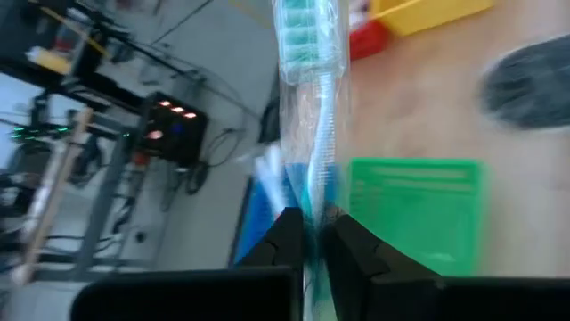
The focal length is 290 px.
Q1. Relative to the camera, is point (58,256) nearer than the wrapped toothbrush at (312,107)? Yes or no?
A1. No

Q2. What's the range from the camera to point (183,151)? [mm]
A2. 2402 millimetres

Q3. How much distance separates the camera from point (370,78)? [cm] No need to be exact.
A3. 36 centimetres

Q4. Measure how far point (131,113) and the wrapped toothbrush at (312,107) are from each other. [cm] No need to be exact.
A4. 277 centimetres

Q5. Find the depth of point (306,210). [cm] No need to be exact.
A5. 9 centimetres

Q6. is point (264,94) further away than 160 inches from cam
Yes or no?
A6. No

